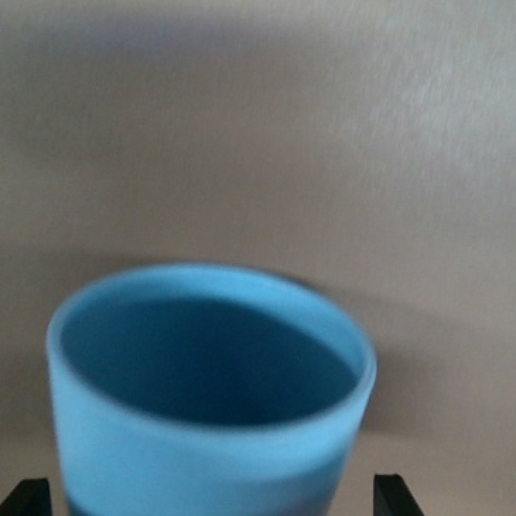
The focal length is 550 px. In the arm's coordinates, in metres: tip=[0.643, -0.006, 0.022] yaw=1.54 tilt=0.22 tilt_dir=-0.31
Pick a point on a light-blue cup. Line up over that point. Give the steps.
Light-blue cup: pixel (212, 383)
Going straight down, the gripper lands at: (213, 485)
Offset right in the picture ≈ -0.002 m
Offset up in the picture ≈ 0.023 m
Picture right, in the arm's axes = (cos(yaw), sin(yaw)) = (cos(1.54), sin(1.54)) = (0.031, 1.000)
Picture up, in the arm's axes = (-sin(yaw), cos(yaw)) = (-1.000, 0.031)
Move = offset right × picture right + offset up × picture up = -0.002 × (0.031, 1.000) + 0.023 × (-1.000, 0.031) = (-0.023, -0.001) m
New position = tip + move = (0.643, -0.006) + (-0.023, -0.001) = (0.620, -0.007) m
Length of the move = √((-0.023)² + (-0.001)²) = 0.023 m
Lined up before the move (within 0.02 m)? 0.023 ≥ 0.02, so no
